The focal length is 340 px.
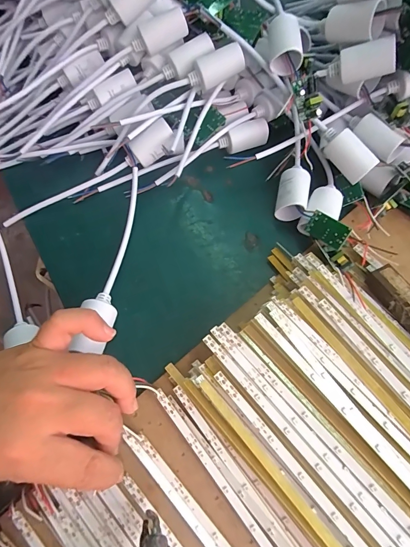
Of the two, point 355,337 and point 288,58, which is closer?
point 355,337

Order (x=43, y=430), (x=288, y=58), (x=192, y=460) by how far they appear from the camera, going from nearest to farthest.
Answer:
(x=43, y=430)
(x=192, y=460)
(x=288, y=58)

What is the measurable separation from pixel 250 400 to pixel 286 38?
315 millimetres

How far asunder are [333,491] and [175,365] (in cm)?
12.6

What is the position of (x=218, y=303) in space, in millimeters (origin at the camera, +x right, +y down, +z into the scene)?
(12, 25, 283)

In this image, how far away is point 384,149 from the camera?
0.300 metres

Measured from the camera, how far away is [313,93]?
29.9cm

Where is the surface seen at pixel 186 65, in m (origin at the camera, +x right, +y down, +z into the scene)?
(-0.018, -0.198, 0.323)

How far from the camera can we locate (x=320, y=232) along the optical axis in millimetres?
288

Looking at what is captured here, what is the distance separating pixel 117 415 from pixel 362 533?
0.151 meters

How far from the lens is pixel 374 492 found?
18.8 cm

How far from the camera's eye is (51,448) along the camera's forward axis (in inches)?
6.89

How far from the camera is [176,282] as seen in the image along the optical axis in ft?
0.964

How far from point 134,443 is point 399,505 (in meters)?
0.161

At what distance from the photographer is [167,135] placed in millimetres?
321

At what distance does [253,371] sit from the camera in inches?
8.62

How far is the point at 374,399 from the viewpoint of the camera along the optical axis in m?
0.210

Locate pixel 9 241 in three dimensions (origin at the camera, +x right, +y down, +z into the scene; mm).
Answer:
(-261, -42, 449)

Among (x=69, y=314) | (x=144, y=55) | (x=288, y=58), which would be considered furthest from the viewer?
(x=144, y=55)

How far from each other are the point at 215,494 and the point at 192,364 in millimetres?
84

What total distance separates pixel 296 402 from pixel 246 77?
1.052ft

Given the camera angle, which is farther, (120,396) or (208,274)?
(208,274)

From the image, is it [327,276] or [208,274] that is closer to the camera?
[327,276]
